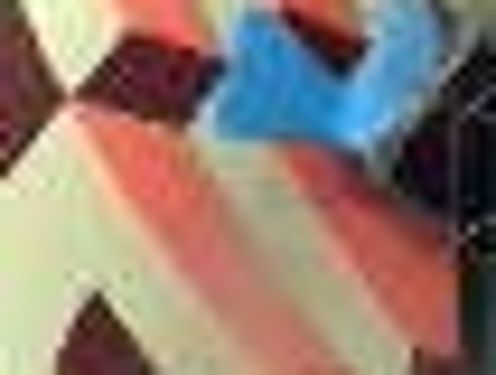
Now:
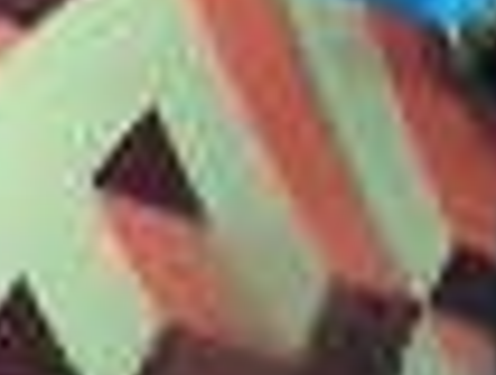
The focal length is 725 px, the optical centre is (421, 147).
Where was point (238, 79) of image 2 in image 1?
[169, 242]
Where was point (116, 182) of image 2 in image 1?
[76, 369]
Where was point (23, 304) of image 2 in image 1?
out of view
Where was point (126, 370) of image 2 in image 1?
out of view
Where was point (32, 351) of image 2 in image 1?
out of view
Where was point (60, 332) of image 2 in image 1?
out of view
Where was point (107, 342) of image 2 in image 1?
out of view
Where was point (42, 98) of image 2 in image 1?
out of view
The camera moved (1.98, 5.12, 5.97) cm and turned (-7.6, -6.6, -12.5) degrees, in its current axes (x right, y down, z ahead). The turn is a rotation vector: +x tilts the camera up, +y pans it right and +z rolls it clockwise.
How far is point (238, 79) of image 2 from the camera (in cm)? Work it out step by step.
Match in image 1: (169, 242)
Lens distortion: too large to triangulate
Depth ≈ 191.2 cm
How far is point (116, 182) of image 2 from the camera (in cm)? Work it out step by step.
Match in image 1: (76, 369)
Lens distortion: too large to triangulate
Depth ≈ 150.8 cm
